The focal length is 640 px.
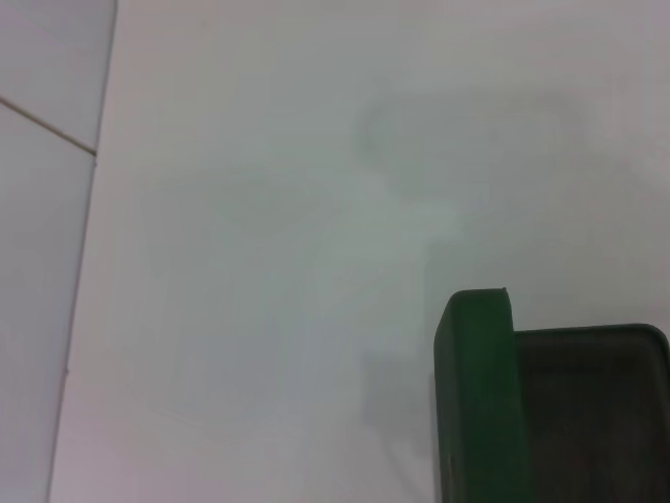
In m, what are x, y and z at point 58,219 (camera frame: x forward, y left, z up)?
(0.377, 0.158, 0.020)

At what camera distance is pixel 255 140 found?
362 millimetres

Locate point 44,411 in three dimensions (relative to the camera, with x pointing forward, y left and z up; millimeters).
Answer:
(354, 156, -86)

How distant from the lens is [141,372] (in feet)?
1.146

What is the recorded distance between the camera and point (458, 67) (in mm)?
318

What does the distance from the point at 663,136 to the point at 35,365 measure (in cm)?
32.9

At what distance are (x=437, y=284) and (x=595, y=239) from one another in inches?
2.70

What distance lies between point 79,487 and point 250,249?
15.7 centimetres

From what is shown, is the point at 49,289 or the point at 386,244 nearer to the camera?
the point at 386,244

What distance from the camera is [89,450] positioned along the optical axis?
1.145 feet

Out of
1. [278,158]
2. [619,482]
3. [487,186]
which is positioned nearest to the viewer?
[619,482]

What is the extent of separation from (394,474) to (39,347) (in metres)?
0.209

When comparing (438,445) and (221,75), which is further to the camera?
(221,75)

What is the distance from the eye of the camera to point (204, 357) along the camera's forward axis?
1.098ft

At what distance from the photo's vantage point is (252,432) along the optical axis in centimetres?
31.0

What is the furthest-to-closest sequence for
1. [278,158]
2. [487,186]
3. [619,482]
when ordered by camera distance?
[278,158]
[487,186]
[619,482]

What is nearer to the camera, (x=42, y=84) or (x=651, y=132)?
(x=651, y=132)

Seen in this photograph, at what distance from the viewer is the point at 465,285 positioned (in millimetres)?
285

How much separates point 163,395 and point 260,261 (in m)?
0.087

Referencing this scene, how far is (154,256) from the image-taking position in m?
0.370

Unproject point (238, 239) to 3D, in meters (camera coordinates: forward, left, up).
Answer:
(0.347, 0.049, 0.008)

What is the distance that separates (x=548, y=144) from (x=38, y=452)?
0.304 m

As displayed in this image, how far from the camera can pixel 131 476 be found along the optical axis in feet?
1.092
